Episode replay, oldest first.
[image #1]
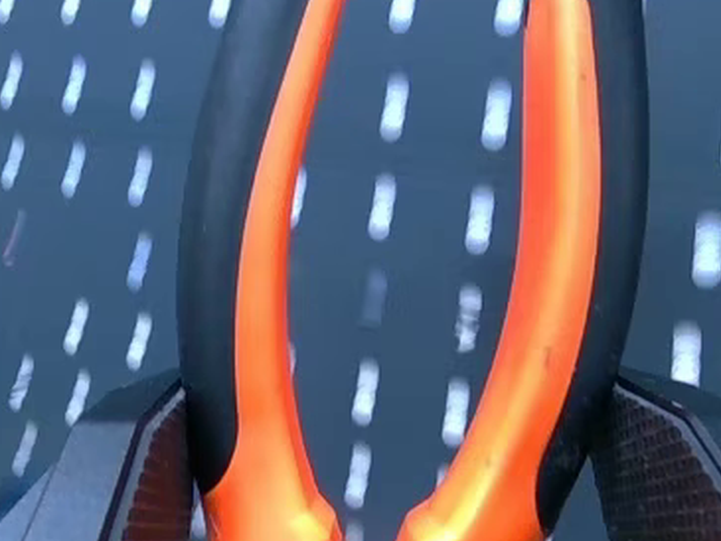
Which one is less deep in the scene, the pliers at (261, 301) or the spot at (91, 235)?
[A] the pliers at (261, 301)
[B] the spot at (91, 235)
[A] the pliers at (261, 301)
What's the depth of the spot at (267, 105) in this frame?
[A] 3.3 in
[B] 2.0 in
[A] 3.3 in
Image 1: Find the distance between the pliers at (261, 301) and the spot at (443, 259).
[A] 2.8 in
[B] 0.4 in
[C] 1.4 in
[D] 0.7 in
[A] 2.8 in
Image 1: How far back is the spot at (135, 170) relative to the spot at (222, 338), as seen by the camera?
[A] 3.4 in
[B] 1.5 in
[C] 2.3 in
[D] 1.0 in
[A] 3.4 in
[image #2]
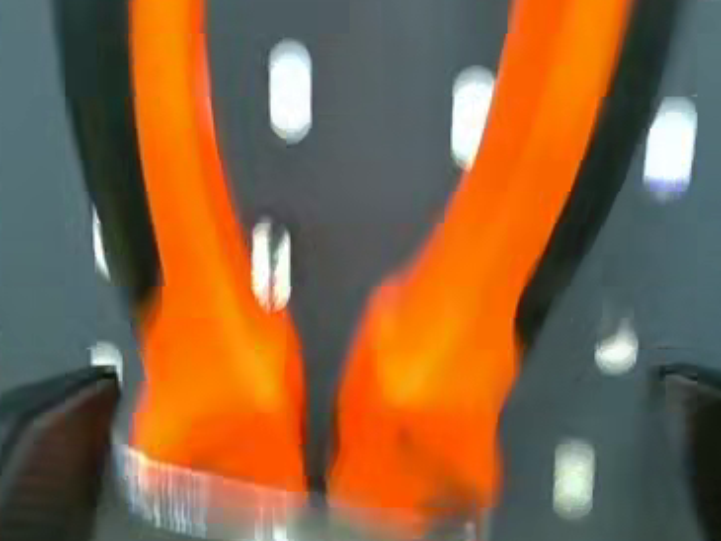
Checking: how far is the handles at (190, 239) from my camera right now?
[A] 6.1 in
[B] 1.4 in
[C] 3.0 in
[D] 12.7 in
[C] 3.0 in
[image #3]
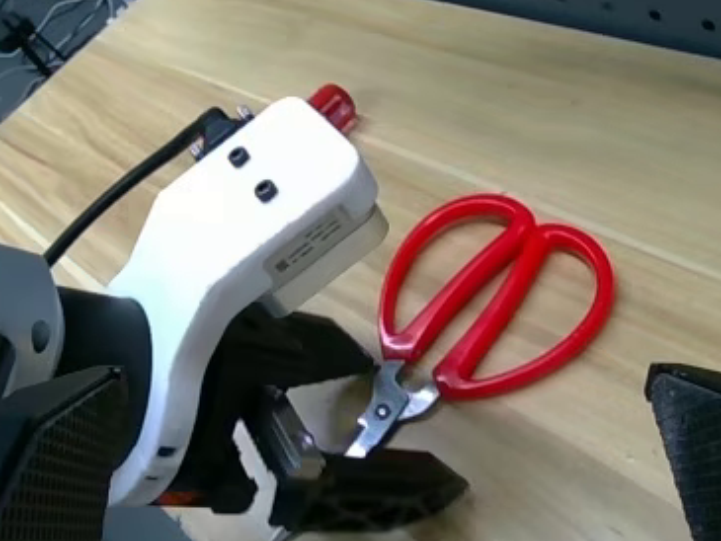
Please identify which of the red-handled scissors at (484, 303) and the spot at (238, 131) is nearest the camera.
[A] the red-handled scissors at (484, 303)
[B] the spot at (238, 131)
[B] the spot at (238, 131)
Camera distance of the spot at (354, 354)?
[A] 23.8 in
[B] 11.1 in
[B] 11.1 in
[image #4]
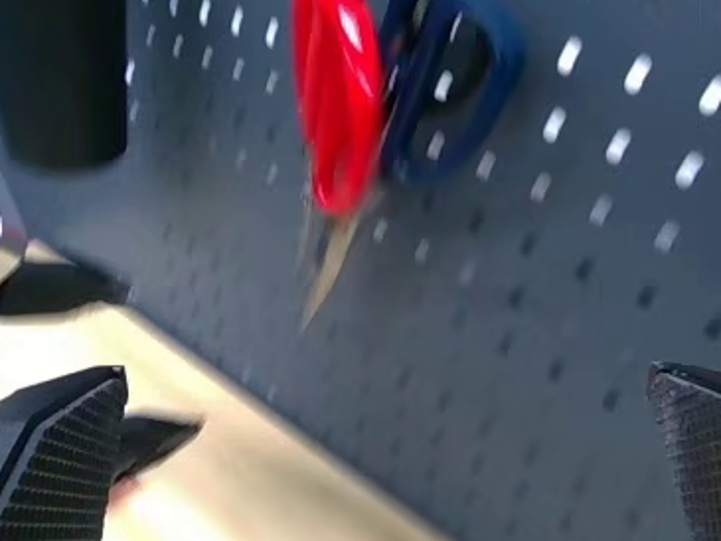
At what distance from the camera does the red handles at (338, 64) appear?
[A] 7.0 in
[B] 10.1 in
[B] 10.1 in
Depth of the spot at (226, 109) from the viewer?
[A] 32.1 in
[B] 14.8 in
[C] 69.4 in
[B] 14.8 in
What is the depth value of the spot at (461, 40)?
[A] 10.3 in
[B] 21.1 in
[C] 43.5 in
[A] 10.3 in
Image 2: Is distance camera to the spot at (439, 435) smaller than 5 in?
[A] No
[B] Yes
[B] Yes
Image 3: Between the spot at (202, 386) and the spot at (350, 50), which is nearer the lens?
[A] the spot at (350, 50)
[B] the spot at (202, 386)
[B] the spot at (202, 386)
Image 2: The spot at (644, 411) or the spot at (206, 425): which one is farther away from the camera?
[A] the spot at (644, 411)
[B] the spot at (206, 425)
[A] the spot at (644, 411)
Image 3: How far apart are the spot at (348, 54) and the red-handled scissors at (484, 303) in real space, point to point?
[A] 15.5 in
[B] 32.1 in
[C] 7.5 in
[C] 7.5 in
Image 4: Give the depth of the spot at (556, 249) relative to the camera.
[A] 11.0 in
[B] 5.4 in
[A] 11.0 in
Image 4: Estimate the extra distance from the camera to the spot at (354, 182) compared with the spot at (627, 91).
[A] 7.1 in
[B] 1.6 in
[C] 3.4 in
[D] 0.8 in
[B] 1.6 in
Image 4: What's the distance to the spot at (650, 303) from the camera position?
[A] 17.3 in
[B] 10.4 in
[B] 10.4 in
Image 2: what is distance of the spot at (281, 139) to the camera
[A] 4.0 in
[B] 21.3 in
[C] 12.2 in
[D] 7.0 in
[A] 4.0 in
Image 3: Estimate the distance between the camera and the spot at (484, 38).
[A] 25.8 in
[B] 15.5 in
[B] 15.5 in
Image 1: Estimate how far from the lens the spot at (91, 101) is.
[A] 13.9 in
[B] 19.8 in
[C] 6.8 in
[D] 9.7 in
[C] 6.8 in
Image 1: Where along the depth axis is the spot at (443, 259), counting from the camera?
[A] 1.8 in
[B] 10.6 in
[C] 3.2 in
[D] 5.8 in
[D] 5.8 in
